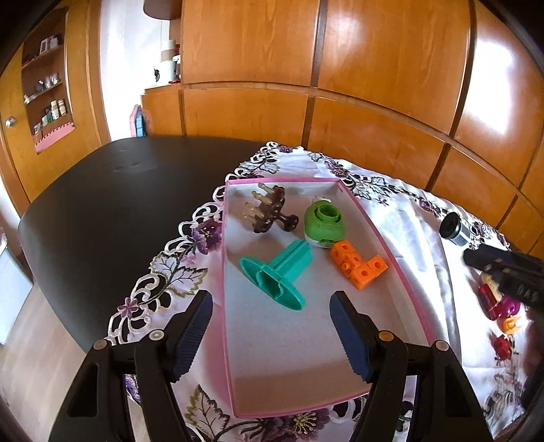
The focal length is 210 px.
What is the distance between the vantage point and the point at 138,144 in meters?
0.542

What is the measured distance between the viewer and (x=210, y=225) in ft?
0.926

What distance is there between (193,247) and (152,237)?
0.238 ft

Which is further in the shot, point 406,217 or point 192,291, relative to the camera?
point 406,217

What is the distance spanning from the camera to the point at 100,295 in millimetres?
189

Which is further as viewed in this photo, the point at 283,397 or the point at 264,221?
the point at 264,221

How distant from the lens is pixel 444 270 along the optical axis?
9.97 inches

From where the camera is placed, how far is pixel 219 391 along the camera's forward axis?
140mm

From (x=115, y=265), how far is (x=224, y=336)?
189 millimetres

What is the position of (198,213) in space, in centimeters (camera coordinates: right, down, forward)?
(-10.9, -3.6, 30.3)

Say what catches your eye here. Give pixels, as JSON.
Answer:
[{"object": "pink box", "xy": [364, 308]}]

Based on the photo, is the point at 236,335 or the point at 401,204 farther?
the point at 401,204

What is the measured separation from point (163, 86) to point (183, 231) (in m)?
0.607

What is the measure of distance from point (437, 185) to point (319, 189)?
42.8 centimetres

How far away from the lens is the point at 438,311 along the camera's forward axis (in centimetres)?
20.0

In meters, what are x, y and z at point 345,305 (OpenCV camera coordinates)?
(0.037, 0.033, 0.094)

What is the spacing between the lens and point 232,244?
0.835 feet

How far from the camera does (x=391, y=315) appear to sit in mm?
196
